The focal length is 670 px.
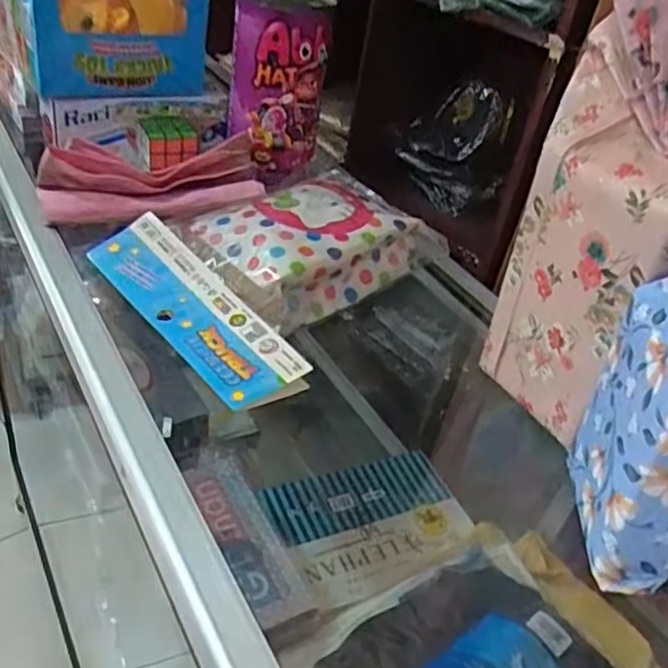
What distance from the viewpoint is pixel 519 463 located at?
3.642ft

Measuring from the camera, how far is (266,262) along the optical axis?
545 mm

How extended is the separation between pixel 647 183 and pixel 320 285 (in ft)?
0.857

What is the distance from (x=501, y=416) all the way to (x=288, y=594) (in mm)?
657

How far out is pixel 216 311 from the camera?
1.741 ft

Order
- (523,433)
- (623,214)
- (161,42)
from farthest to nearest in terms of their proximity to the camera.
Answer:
(523,433), (161,42), (623,214)

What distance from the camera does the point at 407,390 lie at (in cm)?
121.4

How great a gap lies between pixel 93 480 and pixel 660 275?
1.291 m

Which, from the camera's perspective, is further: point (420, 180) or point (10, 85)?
point (420, 180)

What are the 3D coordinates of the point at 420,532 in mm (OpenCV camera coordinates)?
(88, 201, 681)

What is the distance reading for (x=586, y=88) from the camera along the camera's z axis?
0.476 m

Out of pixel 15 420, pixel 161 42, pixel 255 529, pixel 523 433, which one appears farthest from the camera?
pixel 15 420

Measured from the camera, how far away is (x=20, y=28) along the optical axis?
1.886 ft

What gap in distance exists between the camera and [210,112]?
69.7cm

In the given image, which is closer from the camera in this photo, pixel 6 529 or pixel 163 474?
pixel 163 474

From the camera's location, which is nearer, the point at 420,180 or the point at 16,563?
the point at 420,180

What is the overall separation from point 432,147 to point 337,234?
0.668m

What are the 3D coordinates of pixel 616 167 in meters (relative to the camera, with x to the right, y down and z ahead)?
(0.180, -0.106, 0.428)

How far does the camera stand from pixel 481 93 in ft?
3.764

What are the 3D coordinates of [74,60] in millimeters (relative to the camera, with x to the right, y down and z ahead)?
(-229, -242, 594)

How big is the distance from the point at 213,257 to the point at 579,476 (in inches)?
12.93

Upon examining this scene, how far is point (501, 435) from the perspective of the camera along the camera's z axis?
1.106 meters

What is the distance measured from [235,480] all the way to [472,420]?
620 mm
